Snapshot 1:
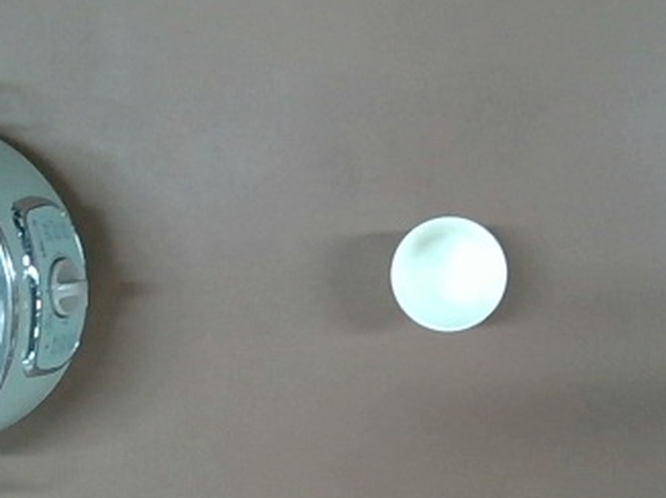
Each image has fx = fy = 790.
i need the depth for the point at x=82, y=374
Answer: Estimated at 0.635 m.
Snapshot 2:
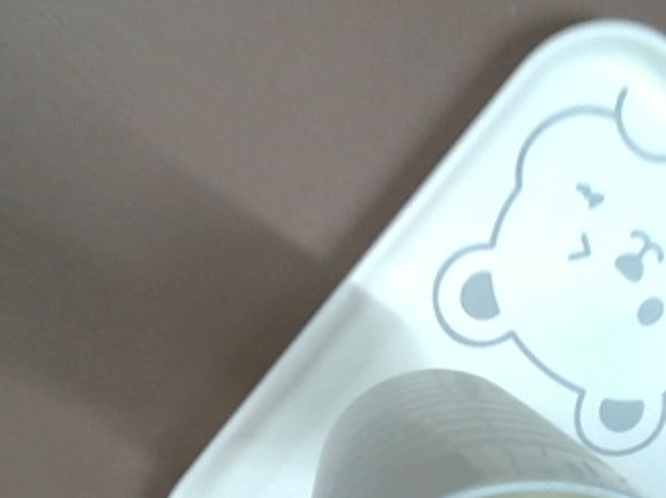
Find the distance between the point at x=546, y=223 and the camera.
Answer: It's roughly 0.237 m from the lens.
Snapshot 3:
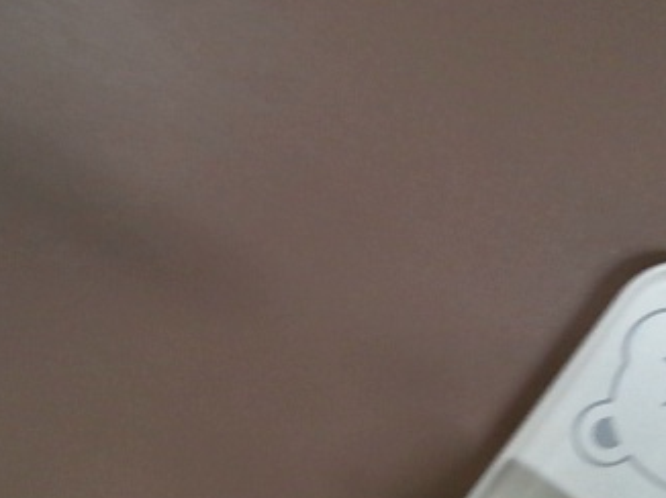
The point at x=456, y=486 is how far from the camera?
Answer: Roughly 0.360 m.
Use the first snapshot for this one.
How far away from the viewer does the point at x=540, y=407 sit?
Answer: Approximately 0.612 m.
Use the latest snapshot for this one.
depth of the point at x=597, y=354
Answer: It's roughly 0.352 m from the lens.
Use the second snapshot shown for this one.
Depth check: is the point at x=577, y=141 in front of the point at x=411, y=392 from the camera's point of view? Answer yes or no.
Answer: No
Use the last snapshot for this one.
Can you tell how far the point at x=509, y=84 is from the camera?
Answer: It's about 0.351 m away.
